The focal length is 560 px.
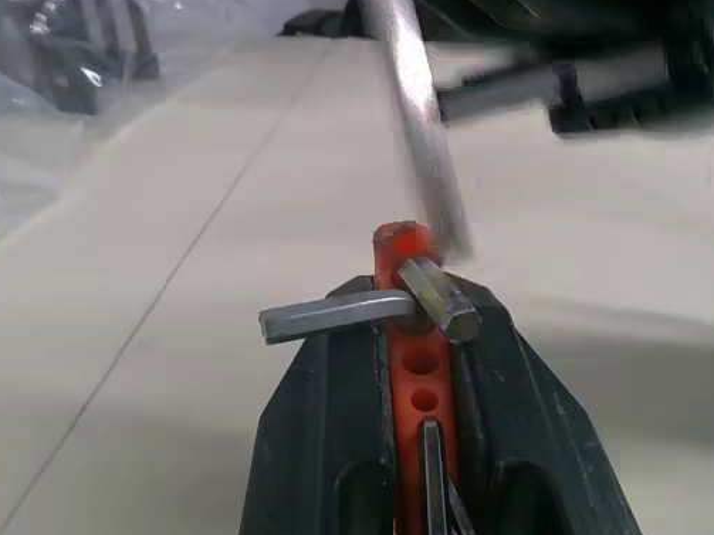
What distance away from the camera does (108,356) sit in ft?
0.833

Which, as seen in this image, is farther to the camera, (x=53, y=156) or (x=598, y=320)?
(x=53, y=156)

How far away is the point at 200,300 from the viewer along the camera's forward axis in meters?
0.285

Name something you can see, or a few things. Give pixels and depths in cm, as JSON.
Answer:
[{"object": "hex key holder", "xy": [416, 373], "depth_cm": 7.3}]

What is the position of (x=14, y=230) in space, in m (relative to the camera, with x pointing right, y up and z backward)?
(-0.209, 0.022, -0.334)

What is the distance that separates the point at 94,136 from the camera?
427 millimetres

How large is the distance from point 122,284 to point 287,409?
25.8cm

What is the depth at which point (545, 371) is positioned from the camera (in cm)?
7.0

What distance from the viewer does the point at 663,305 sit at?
11.05 inches

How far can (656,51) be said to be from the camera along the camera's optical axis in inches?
3.82

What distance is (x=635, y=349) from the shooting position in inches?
10.07

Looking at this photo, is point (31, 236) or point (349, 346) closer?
point (349, 346)

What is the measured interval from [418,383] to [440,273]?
0.60 inches

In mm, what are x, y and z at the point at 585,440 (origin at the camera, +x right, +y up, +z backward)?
(25, -19, -62)

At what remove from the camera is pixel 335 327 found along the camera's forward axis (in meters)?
0.072

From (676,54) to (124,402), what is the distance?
22.7 centimetres

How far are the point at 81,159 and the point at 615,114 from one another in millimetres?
398

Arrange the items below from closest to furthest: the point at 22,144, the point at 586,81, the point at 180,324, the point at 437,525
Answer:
the point at 437,525
the point at 586,81
the point at 180,324
the point at 22,144
